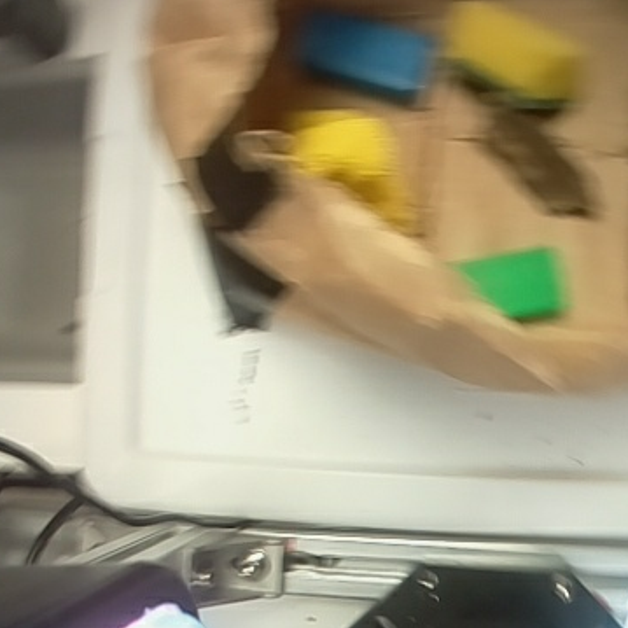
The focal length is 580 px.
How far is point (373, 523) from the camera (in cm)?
27.3
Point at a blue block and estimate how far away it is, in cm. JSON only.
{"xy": [380, 58], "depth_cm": 26.4}
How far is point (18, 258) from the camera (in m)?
0.337
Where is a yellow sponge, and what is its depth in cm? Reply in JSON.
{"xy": [508, 53], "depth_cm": 24.4}
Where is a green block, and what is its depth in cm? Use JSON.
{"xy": [520, 282], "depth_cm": 26.1}
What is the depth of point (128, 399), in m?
0.282
